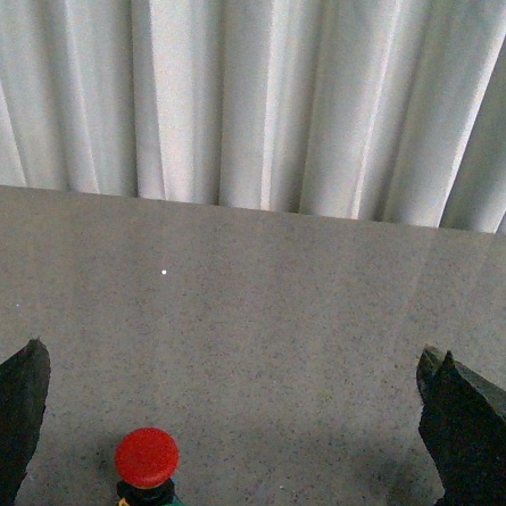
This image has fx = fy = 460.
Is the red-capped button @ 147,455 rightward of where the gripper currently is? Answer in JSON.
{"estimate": false}
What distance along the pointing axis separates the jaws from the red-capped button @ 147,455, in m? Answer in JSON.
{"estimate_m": 0.098}
